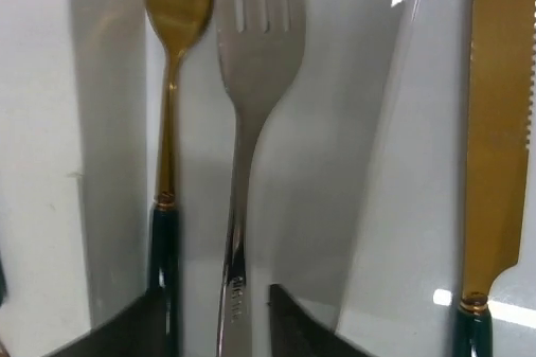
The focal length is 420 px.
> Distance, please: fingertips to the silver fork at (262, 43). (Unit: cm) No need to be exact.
8
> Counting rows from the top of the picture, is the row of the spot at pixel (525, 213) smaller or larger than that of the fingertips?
smaller
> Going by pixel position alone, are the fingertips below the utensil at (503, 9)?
yes
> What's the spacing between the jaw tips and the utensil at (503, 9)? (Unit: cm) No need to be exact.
11
